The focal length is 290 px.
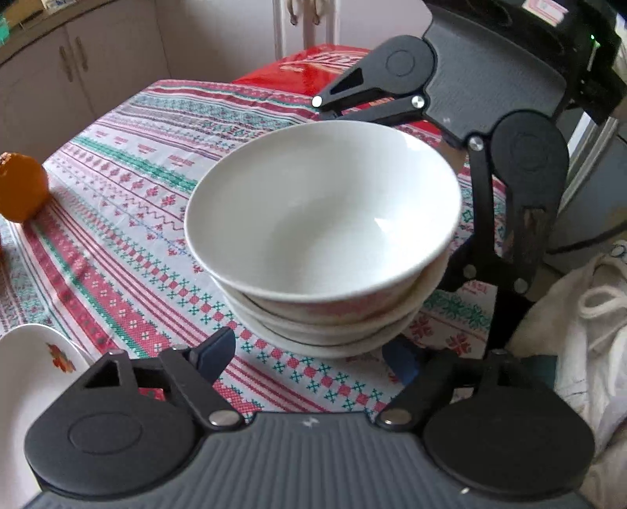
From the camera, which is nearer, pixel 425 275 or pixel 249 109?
pixel 425 275

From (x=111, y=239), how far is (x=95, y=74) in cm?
93.2

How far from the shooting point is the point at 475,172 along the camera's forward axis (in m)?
0.119

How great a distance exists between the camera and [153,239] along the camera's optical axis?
0.706 ft

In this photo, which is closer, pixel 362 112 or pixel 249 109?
pixel 362 112

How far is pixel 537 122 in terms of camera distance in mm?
93

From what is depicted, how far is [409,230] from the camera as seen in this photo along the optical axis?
126 millimetres

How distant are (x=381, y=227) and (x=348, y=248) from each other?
20mm

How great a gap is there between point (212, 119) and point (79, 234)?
209mm

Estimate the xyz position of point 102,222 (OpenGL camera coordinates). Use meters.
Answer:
(-0.200, 0.040, -0.226)

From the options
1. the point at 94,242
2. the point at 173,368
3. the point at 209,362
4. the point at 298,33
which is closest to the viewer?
the point at 173,368

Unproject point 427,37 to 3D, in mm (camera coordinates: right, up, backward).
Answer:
(64, 125, -115)

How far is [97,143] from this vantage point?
31.4 cm

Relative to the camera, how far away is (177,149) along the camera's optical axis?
285 mm

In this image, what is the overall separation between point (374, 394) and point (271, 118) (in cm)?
30.7

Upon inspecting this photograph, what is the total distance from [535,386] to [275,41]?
93.8 cm

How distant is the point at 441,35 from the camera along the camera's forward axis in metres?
0.109

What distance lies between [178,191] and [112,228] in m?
0.072

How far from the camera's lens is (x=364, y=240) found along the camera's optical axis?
14.3 centimetres

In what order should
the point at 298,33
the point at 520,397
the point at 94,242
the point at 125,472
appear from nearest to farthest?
the point at 125,472 < the point at 520,397 < the point at 94,242 < the point at 298,33

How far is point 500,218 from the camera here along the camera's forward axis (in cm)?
22.5

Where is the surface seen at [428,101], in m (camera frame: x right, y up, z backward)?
(0.062, 0.086, -0.129)

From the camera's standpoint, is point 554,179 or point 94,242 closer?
point 554,179
